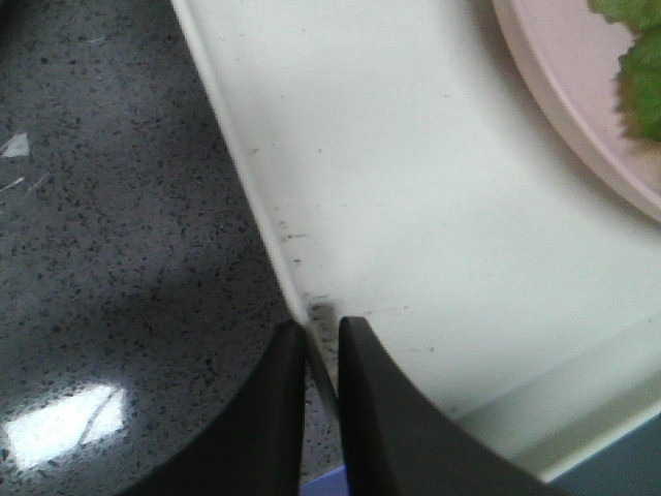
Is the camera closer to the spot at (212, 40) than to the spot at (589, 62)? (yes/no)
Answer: yes
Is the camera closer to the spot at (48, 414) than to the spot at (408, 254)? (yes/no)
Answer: no
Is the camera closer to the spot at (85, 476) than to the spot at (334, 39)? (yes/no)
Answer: no
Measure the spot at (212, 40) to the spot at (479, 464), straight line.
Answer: roughly 12.1 cm
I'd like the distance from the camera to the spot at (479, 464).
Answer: roughly 6.6 cm
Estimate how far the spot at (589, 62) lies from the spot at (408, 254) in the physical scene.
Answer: roughly 8.7 cm
